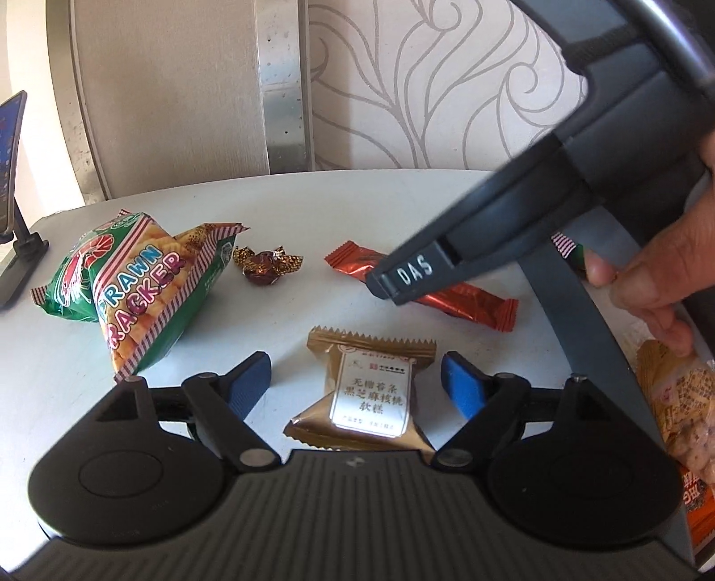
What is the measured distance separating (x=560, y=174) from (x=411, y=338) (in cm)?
12.8

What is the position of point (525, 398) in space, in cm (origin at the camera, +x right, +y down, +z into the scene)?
(4.8, 3.4, 8.3)

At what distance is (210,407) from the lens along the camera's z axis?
77mm

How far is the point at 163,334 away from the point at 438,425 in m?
0.135

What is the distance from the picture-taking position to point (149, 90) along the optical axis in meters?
0.325

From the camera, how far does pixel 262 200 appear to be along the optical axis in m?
0.303

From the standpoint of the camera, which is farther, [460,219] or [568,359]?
[568,359]

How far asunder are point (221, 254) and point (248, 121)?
27.2 cm

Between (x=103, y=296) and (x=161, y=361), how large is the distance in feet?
0.188

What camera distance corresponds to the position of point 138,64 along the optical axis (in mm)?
296

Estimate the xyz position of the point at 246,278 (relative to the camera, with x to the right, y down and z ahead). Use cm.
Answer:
(-7.4, -0.2, 21.5)

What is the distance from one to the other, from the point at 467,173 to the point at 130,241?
1.121 ft

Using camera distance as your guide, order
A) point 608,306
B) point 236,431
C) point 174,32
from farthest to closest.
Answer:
point 174,32 > point 608,306 > point 236,431

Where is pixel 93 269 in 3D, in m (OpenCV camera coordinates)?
(-0.125, -0.005, 0.122)

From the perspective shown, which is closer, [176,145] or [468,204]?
[468,204]

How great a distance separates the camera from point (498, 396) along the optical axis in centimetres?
8.4

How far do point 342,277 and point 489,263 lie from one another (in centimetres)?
14.1

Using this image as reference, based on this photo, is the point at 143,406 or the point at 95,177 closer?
the point at 143,406

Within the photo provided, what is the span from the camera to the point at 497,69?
376 millimetres

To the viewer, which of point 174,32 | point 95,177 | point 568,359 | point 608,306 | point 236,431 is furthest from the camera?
point 95,177

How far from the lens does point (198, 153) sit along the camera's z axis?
394 millimetres

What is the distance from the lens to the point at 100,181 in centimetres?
38.7

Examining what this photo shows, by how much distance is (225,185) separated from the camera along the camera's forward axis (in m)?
0.335
